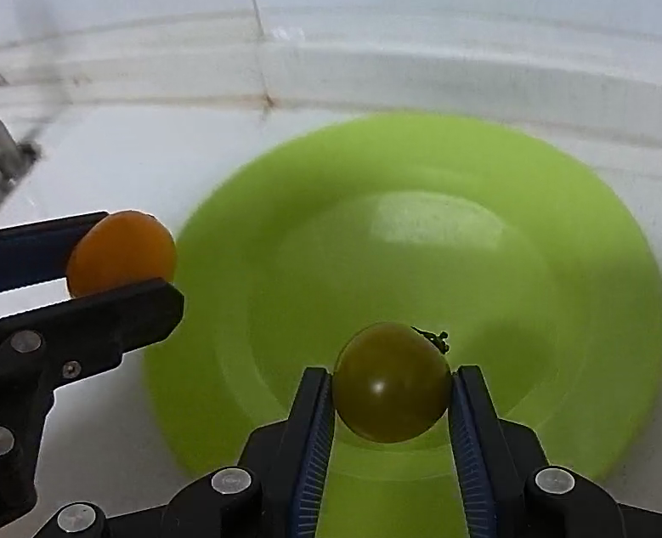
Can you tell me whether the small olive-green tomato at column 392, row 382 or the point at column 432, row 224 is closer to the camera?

The small olive-green tomato at column 392, row 382.

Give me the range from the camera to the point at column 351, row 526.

~0.157 m.

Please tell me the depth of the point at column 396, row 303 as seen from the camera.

~0.222 m.

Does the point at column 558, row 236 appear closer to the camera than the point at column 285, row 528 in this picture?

No.

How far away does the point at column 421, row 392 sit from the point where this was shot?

~0.111 m.

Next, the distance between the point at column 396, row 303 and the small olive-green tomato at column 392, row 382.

~0.112 m.

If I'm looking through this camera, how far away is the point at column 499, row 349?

~0.198 m.

